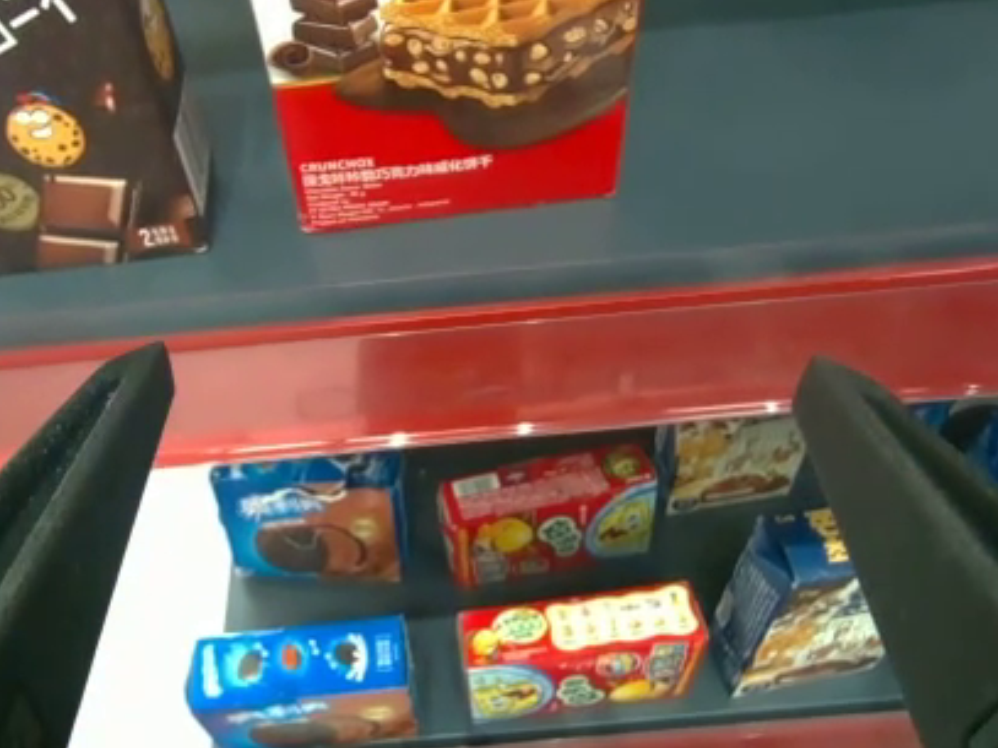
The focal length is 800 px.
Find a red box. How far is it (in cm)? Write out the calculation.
Pixel: (601, 648)
Opposite edges: (466, 669), (706, 635)
Size in the image = sqrt((706 - 466)**2 + (669 - 635)**2) = 242 px
Physical size ~ 15.4 cm
Depth = focal length * physical size / size in the image = 800 * 15.4 / 242 = 50.9 cm
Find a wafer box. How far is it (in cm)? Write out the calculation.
Pixel: (449, 72)
Opposite edges: (278, 101), (626, 101)
Size in the image = 626 - 278 = 348 px
Physical size ~ 10.9 cm
Depth = focal length * physical size / size in the image = 800 * 10.9 / 348 = 25.1 cm
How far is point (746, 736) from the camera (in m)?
0.535
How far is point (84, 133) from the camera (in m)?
0.257
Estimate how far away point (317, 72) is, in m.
0.240
